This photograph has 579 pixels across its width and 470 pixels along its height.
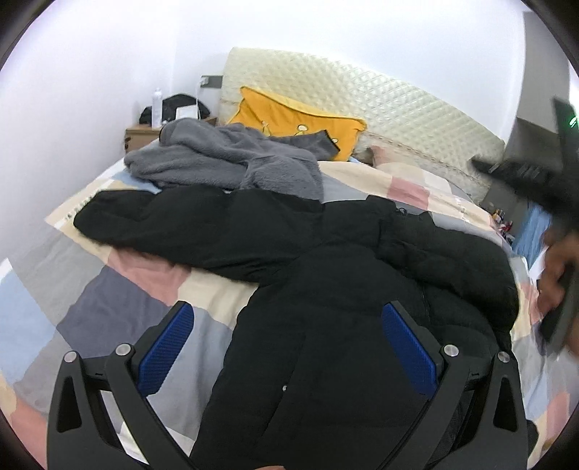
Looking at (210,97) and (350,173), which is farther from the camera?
(210,97)

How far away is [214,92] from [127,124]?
577mm

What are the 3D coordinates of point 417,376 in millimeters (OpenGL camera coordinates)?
(53, -56, -66)

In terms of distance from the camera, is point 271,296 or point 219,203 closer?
point 271,296

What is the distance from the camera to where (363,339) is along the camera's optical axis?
0.25 m

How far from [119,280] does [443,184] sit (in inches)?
48.46

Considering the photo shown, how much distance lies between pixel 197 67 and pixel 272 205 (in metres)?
1.34

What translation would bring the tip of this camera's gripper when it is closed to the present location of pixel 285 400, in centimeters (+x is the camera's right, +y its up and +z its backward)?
(-0.1, -12.6, -4.8)

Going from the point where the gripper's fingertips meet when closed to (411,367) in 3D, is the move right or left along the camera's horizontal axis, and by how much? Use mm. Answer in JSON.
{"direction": "right", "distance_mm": 54}

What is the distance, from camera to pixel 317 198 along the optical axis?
548 mm

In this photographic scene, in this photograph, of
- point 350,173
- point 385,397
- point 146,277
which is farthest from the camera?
point 350,173

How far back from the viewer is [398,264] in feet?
1.26

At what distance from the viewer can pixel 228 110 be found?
1.09 meters

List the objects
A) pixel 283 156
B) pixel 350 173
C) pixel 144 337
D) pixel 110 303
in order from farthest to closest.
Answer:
pixel 350 173
pixel 283 156
pixel 110 303
pixel 144 337

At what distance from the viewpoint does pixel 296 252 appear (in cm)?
36.2

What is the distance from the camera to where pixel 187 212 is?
0.37m

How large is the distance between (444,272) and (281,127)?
90.5 centimetres

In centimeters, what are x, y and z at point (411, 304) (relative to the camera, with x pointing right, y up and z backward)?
(20.3, -10.8, -30.8)

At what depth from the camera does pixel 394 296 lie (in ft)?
1.04

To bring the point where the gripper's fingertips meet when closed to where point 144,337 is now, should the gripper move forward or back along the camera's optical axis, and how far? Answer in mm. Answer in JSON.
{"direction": "back", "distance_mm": 56}

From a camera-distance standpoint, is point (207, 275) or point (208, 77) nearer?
point (207, 275)

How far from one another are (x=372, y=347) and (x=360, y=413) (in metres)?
0.09

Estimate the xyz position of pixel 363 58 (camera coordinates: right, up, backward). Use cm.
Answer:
(41.6, 97.1, -85.6)

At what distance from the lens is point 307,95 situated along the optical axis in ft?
3.23

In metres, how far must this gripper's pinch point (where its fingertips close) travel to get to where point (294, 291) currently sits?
0.19

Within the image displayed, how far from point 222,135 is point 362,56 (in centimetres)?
90.8

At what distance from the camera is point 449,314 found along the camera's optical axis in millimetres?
292
